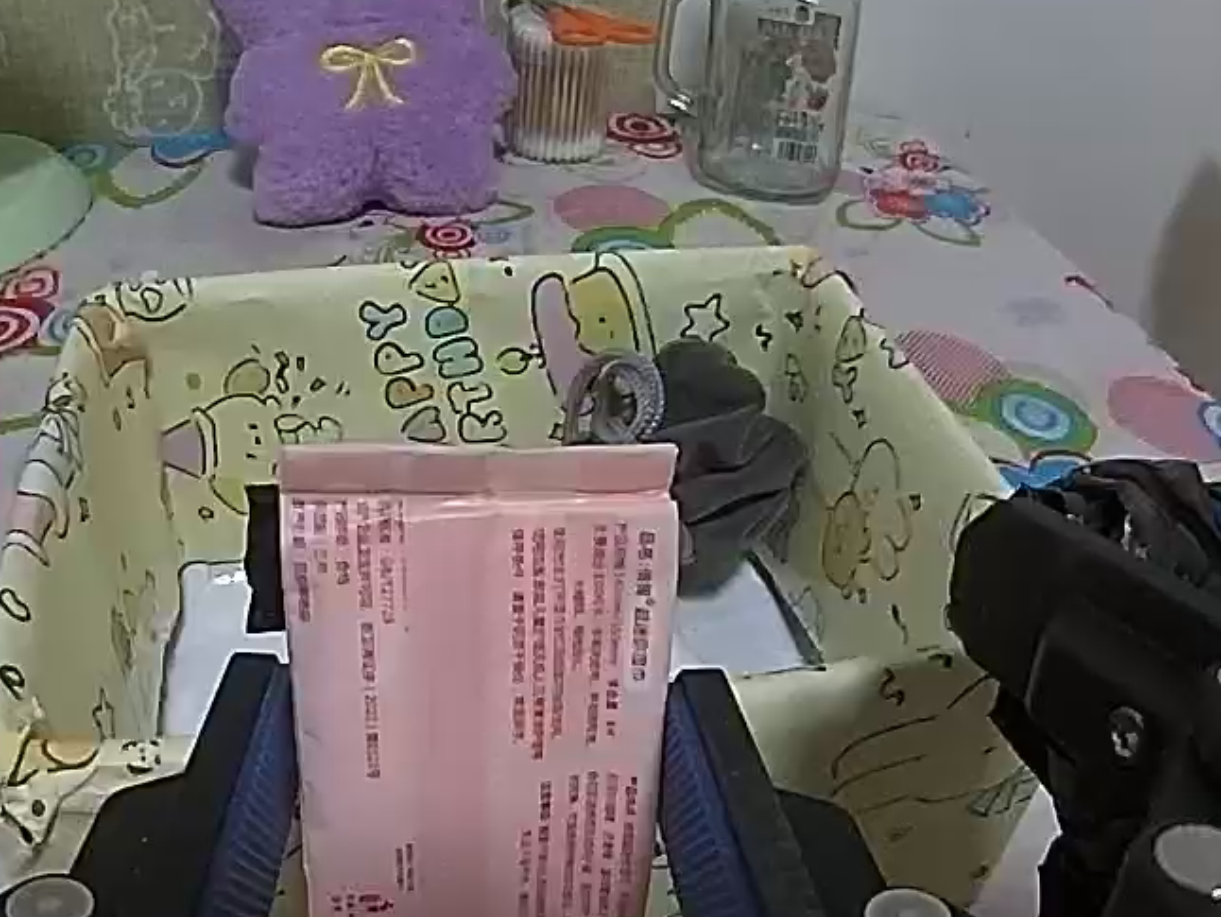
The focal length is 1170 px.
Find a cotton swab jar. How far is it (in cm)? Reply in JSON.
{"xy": [562, 72], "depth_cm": 58.9}
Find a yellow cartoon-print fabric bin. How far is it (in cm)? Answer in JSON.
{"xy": [61, 583], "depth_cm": 21.2}
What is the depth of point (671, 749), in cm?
11.4
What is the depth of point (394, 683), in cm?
11.0
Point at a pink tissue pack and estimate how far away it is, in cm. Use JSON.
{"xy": [471, 734], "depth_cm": 11.3}
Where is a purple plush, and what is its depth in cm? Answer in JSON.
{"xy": [354, 16], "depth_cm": 52.2}
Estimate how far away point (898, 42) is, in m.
0.69
